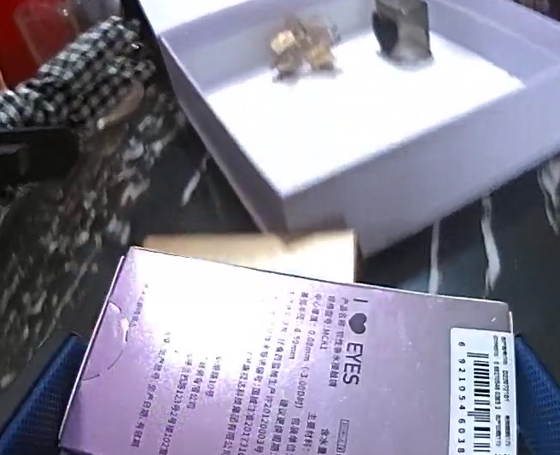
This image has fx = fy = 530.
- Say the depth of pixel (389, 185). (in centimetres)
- approx. 24.1 cm
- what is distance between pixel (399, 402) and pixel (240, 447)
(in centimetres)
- approx. 3.2 cm
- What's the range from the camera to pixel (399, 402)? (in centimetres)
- approx. 9.7 cm
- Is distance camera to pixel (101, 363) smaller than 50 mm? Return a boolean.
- false
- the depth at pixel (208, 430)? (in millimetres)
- approx. 94 mm
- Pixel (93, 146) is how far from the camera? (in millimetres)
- approx. 389 mm
